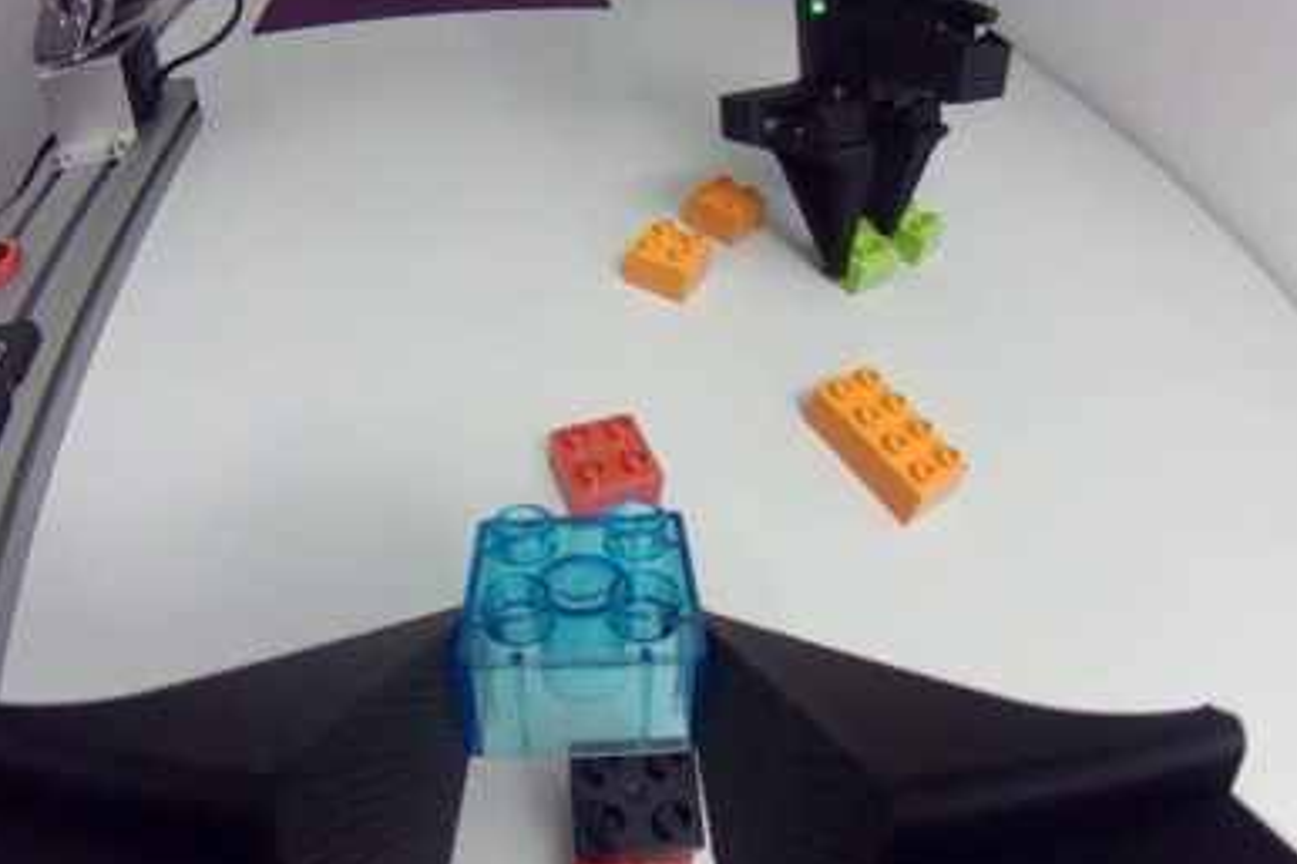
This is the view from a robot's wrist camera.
1. Tell me if the translucent blue brick at (582, 633) would slide into a 3 inches opening without touching the sides. True or false?
True.
2. What's nearer the camera in this picture, the translucent blue brick at (582, 633) or the small green brick at (918, 230)?
The translucent blue brick.
